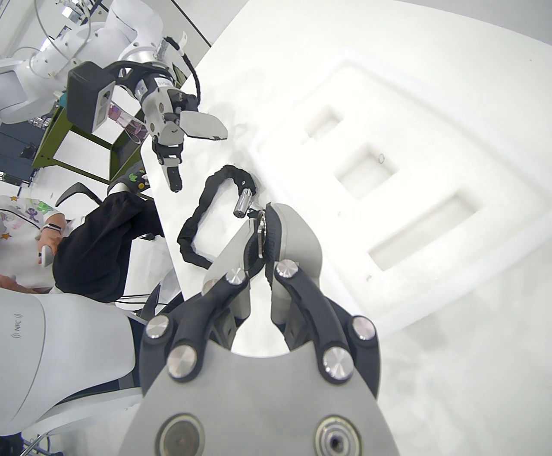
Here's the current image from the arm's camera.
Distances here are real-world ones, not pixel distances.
How far apart, point to point, are the spot at (214, 191) and the spot at (365, 126)? A rough figure will do. Use a full sentence.
Going straight from the spot at (214, 191) to the spot at (365, 126) covers 279 millimetres.
For the log: distance between the spot at (140, 178) and the spot at (139, 279)? A rough figure will do. Use a full sentence.
The spot at (139, 279) lies at a distance from the spot at (140, 178) of about 916 millimetres.
Okay, the spot at (214, 191) versus the spot at (161, 307): which one's closer to the camera? Use a full sentence.
Between the spot at (214, 191) and the spot at (161, 307), the one more in the foreground is the spot at (214, 191).
Say the depth of the spot at (365, 126). A rough figure will do. Use a full sentence.
The spot at (365, 126) has a depth from the camera of 238 millimetres.
Which is nearer in depth, the spot at (140, 178) or the spot at (402, 20)? Use a full sentence.
When the spot at (140, 178) and the spot at (402, 20) are compared by distance to the camera, the closer is the spot at (402, 20).
